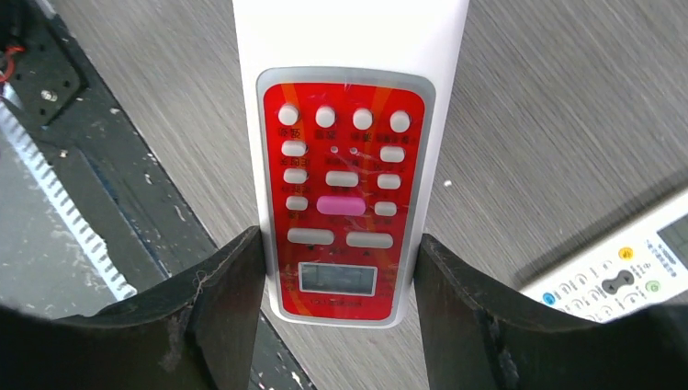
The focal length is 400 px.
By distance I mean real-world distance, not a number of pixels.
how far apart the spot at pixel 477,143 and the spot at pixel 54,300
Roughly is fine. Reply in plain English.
distance from the spot at pixel 477,143 to the spot at pixel 54,300 is roughly 44 cm
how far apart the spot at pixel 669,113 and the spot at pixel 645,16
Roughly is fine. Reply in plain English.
distance from the spot at pixel 669,113 to the spot at pixel 645,16 is roughly 6 cm
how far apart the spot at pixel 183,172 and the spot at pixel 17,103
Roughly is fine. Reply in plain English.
distance from the spot at pixel 183,172 to the spot at pixel 17,103 is roughly 19 cm
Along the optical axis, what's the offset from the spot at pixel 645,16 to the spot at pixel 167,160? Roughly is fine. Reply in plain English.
The depth of the spot at pixel 167,160 exceeds that of the spot at pixel 645,16 by 11 cm.
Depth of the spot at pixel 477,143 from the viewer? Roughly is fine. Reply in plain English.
The estimated depth of the spot at pixel 477,143 from the camera is 27 cm.
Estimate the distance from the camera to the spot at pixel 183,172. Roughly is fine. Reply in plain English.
The range from the camera to the spot at pixel 183,172 is 34 cm.
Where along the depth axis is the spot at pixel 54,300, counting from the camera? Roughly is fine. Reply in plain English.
The camera sees the spot at pixel 54,300 at a depth of 41 cm.
